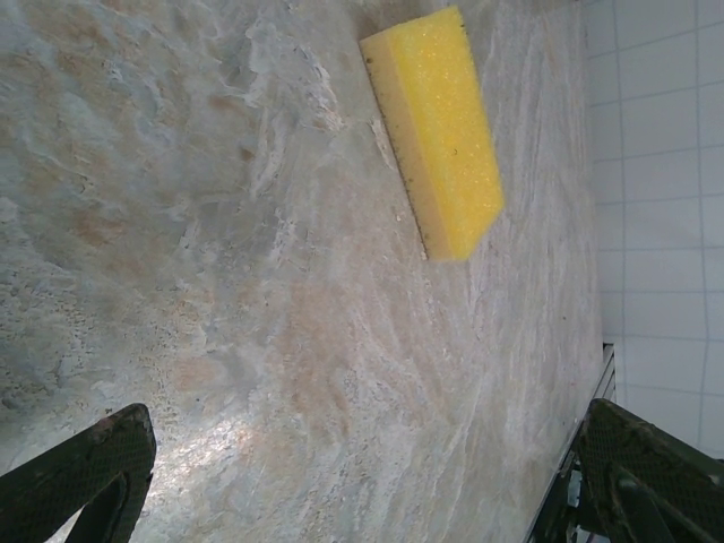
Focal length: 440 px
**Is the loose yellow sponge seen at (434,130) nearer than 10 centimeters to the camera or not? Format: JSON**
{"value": false}

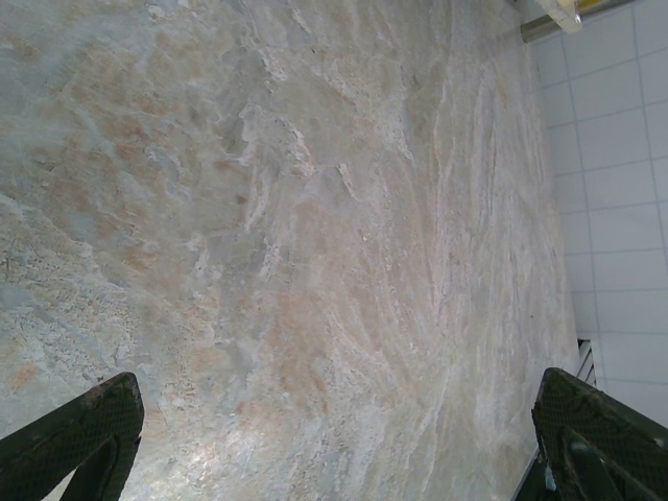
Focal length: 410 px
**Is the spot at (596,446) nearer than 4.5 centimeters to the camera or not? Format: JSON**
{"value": false}

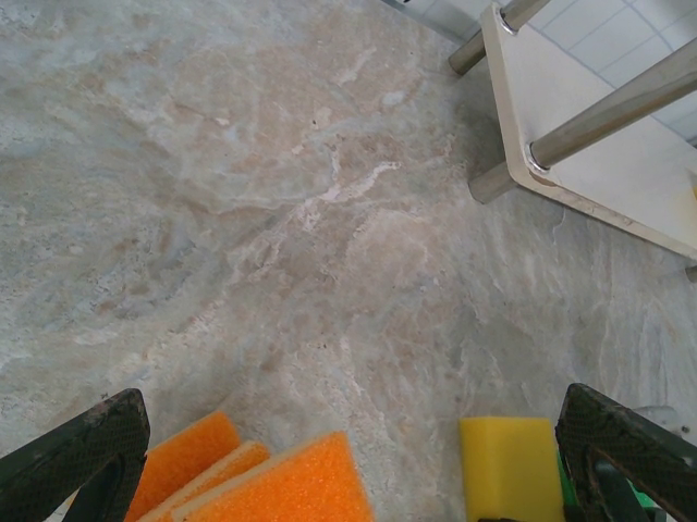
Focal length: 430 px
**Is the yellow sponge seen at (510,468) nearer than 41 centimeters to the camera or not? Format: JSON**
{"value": true}

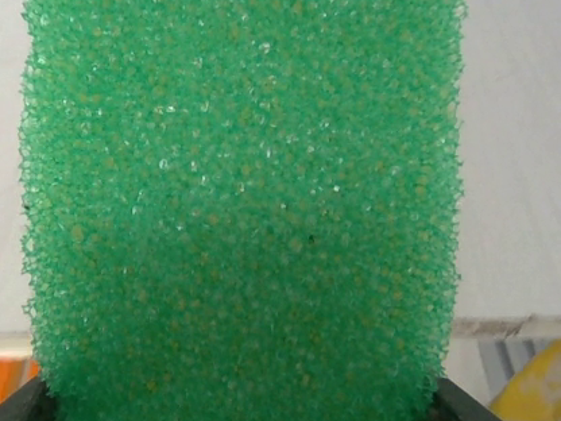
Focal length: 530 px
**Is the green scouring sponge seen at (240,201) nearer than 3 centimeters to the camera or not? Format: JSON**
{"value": false}

